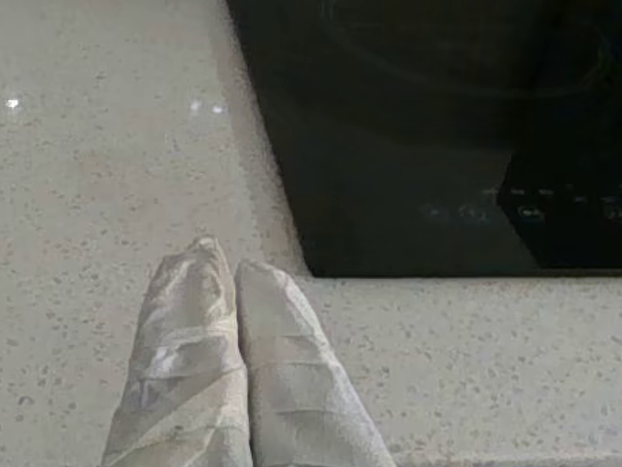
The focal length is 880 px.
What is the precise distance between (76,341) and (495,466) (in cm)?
16.9

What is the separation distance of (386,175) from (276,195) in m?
0.06

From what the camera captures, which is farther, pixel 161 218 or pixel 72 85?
pixel 72 85

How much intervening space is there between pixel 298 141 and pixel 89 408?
217mm

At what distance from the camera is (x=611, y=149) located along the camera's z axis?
52.8cm

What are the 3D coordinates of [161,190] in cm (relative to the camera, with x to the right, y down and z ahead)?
(-7.6, -2.2, 43.4)

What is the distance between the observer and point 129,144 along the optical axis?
462mm

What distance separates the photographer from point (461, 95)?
21.73 inches

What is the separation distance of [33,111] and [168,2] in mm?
170

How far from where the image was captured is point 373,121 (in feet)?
1.69

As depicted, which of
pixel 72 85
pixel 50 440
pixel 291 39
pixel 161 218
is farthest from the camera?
pixel 291 39

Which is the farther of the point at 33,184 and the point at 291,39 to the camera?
the point at 291,39

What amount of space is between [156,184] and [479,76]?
236mm

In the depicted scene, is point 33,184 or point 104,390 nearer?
point 104,390

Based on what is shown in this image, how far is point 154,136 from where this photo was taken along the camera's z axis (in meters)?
0.47

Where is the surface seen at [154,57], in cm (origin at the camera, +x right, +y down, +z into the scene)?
(-9.8, -10.8, 54.2)

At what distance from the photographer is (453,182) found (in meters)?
0.48

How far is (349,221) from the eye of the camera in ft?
1.43

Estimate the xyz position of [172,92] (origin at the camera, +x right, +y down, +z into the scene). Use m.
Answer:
(-0.082, -0.082, 0.513)

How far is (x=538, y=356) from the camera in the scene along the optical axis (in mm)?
387

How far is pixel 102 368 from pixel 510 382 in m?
0.17

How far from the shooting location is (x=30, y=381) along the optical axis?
0.32 metres

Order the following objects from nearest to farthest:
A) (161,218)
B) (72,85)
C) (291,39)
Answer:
(161,218) < (72,85) < (291,39)
